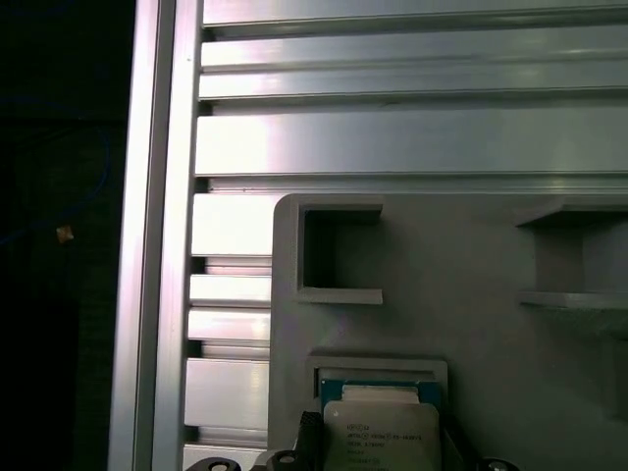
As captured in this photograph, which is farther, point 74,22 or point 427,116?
point 74,22

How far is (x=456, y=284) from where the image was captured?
174 millimetres

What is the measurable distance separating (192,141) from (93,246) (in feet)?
3.617

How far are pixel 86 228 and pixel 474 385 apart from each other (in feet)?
3.960

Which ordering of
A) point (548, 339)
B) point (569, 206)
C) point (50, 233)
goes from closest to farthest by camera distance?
point (569, 206)
point (548, 339)
point (50, 233)

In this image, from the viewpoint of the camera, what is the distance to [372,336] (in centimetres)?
17.3

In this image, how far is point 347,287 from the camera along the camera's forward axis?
0.174m

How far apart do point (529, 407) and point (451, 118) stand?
0.445ft

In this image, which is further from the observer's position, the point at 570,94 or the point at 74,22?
the point at 74,22

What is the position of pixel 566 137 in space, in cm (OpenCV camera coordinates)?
(11.9, -4.9, 18.1)

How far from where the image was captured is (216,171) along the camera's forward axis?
186mm

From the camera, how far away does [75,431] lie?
109.2 cm

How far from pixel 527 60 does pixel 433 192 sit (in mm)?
80

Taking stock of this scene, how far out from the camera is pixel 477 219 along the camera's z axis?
0.573 ft

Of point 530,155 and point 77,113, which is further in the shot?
point 77,113

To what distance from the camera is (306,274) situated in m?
0.147

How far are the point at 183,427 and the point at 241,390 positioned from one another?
0.109ft

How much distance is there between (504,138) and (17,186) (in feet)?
4.500

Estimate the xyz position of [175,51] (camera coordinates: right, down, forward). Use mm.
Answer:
(-71, -97, 197)

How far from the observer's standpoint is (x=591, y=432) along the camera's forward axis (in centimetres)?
16.9

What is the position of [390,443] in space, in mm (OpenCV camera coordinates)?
(27, 72, 138)

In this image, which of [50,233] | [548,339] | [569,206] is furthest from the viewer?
[50,233]

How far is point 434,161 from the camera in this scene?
0.180m
